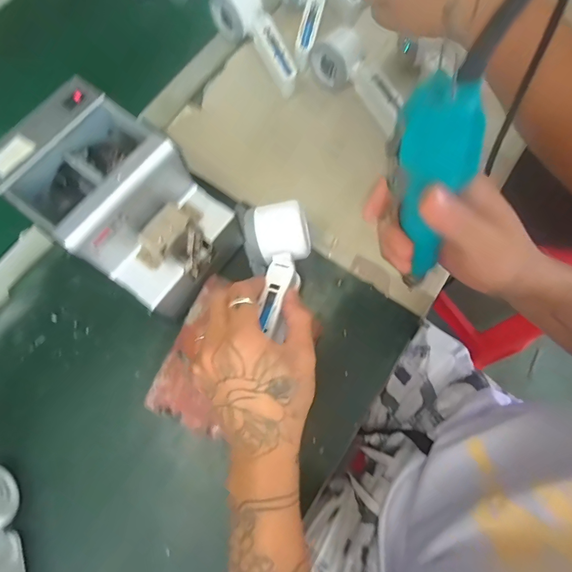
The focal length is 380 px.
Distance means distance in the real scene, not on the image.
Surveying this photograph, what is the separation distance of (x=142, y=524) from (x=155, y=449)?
0.072m

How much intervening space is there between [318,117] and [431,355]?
384 mm

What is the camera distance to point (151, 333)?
42.8 cm

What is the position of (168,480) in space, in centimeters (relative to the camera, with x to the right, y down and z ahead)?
(-12.5, 20.7, 41.2)

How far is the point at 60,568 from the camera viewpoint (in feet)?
1.225

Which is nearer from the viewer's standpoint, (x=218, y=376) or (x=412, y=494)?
(x=218, y=376)

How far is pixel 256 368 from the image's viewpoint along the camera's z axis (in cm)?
27.0

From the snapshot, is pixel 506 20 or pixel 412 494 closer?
pixel 506 20

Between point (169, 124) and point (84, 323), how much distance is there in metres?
0.277

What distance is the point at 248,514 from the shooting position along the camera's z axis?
26.4 cm

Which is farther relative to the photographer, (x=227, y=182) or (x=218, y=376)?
(x=227, y=182)

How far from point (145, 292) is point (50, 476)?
0.218 m

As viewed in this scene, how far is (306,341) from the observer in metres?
0.301

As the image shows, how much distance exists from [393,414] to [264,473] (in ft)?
1.165

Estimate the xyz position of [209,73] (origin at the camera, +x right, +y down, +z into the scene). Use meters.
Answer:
(-0.102, -0.287, 0.507)

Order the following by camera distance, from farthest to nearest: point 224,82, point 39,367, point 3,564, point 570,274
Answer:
1. point 224,82
2. point 39,367
3. point 3,564
4. point 570,274

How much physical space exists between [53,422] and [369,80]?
53.9 cm

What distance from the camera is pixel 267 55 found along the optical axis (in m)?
0.497

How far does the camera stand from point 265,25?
493 millimetres

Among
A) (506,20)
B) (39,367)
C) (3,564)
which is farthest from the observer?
(39,367)

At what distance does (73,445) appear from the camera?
40.5 centimetres

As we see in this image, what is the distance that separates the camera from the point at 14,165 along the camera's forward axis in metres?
0.323

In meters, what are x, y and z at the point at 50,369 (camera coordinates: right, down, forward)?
(-0.256, 0.091, 0.423)
